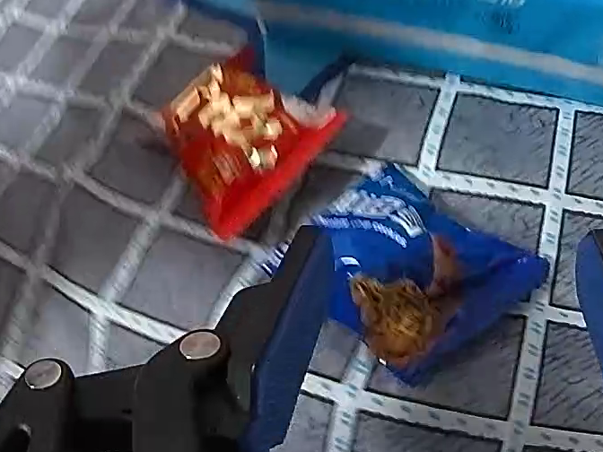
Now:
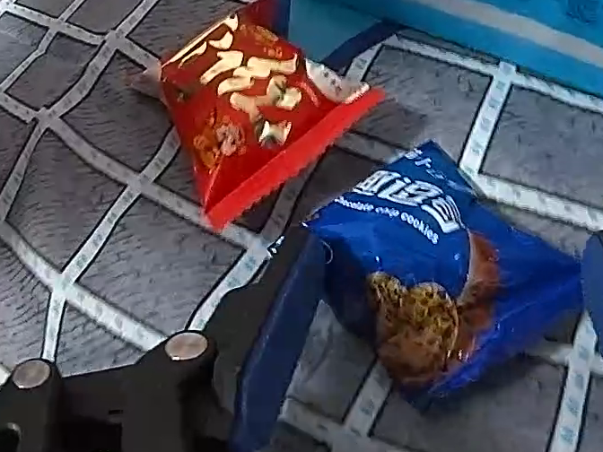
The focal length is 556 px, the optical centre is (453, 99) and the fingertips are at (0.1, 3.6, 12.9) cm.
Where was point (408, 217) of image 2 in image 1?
[379, 226]
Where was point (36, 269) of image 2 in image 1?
[77, 297]
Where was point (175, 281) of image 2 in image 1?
[199, 290]
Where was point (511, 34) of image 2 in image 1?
[450, 50]
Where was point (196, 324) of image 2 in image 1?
[210, 322]
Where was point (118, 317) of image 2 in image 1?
[154, 325]
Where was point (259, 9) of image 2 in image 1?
[238, 57]
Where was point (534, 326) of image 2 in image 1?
[496, 304]
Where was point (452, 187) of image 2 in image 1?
[412, 200]
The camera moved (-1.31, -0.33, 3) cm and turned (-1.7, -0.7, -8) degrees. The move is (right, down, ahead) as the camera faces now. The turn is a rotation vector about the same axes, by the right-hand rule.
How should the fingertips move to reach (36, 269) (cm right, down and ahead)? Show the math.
In image 1: (77, 297)
Lens distortion: too large to triangulate
Depth by eye ≈ 11.6 cm
Right of the camera ≈ -11.5 cm
Down from the camera ≈ 4.7 cm
Offset = (right, down, depth) − fingertips = (-11.5, 4.7, 11.6) − (0.1, 3.6, 12.9) = (-11.6, 1.1, -1.3) cm
Between the fingers? no
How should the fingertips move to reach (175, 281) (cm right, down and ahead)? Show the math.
In image 1: (199, 290)
Lens distortion: large, but it has little effect on this depth
With the camera's turn undone = (199, 290) rotated by (1.7, 0.7, 8) degrees = (187, 235)
Parallax in y = 235 − 281 = -46 px
Pixels from centre = 235 − 99 = 136 px
Depth = (focal length × move down − pixels from centre × move ahead) / parallax = (556 × (-0.33) − 136 × 3) / (-46) = (-183.48 − 408) / (-46) = -591.48 / (-46) = 12.9 cm
Right of the camera ≈ -7.5 cm
Down from the camera ≈ 4.8 cm
Offset = (right, down, depth) − fingertips = (-7.5, 4.8, 12.9) − (0.1, 3.6, 12.9) = (-7.6, 1.2, 0.0) cm
Between the fingers? no
